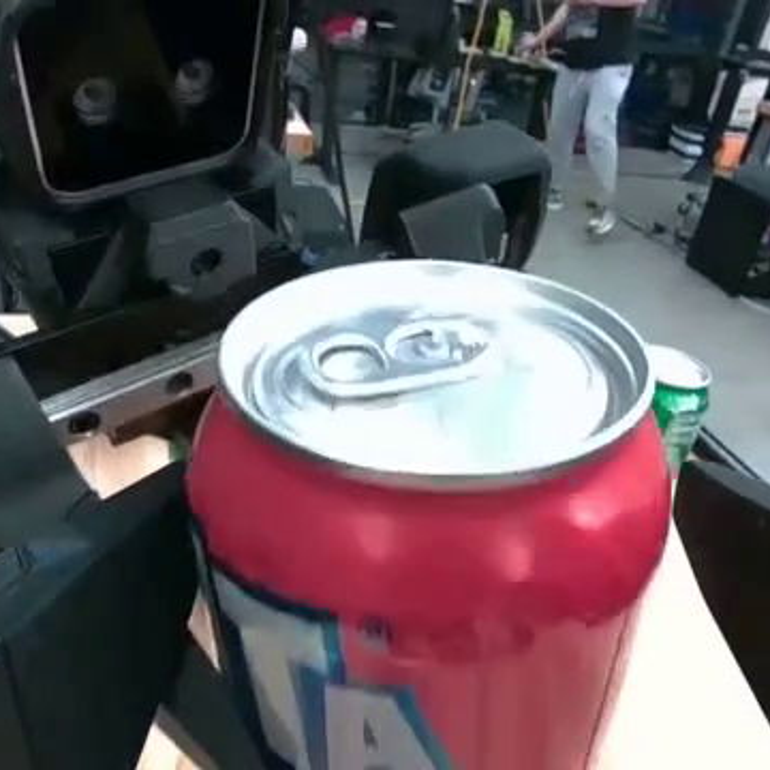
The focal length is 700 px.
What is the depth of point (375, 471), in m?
0.069
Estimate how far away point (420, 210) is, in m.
0.150
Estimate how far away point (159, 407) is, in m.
0.146
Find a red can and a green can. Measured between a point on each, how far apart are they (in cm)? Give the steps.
Red can: pixel (428, 473), depth ≈ 6.8 cm
Green can: pixel (681, 373), depth ≈ 46.2 cm
Gap across the image ≈ 18.8 cm
Depth gap = 46.2 - 6.8 = 39.4 cm
Straight-line distance = sqrt(gap across the image^2 + depth gap^2) = sqrt(18.8^2 + 39.4^2) = 43.7 cm
